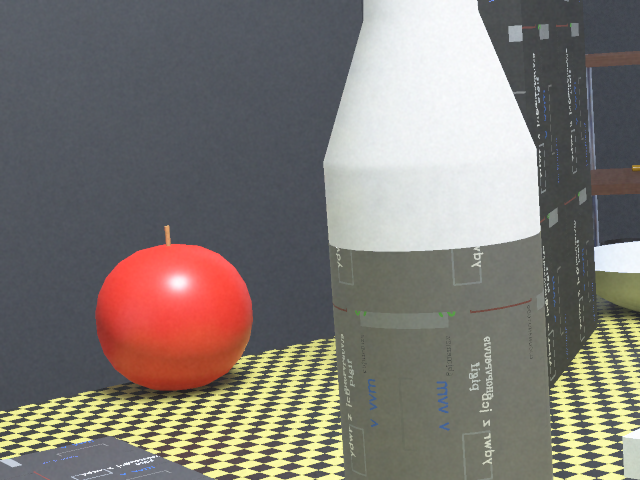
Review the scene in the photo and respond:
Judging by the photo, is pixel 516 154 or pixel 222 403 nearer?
pixel 516 154

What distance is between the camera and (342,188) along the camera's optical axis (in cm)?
40.4

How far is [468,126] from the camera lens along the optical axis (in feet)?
1.29

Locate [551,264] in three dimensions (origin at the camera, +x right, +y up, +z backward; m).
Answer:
(0.112, -0.012, -0.720)

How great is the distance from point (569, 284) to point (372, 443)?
377 millimetres

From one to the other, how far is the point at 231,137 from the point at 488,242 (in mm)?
841

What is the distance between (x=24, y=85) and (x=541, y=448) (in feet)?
2.51

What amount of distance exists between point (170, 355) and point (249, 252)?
51.1cm

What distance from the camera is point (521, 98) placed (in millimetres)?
670

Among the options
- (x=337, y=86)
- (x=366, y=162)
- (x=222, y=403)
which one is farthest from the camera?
(x=337, y=86)

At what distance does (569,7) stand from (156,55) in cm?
46.8

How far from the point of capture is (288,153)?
126.1cm

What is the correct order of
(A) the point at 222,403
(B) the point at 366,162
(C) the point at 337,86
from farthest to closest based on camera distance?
1. (C) the point at 337,86
2. (A) the point at 222,403
3. (B) the point at 366,162

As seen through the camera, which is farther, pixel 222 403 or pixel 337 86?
pixel 337 86

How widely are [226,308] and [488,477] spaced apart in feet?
1.16

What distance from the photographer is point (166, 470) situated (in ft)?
1.91

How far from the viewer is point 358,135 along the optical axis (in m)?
0.40

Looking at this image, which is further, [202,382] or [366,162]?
[202,382]

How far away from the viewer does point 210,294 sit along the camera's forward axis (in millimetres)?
737

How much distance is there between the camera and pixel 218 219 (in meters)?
1.22

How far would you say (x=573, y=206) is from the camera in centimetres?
78.3

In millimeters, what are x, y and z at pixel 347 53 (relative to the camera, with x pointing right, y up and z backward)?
(24, 163, -1295)

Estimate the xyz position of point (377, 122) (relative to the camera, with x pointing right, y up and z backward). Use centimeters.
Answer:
(1.5, 3.1, -39.7)
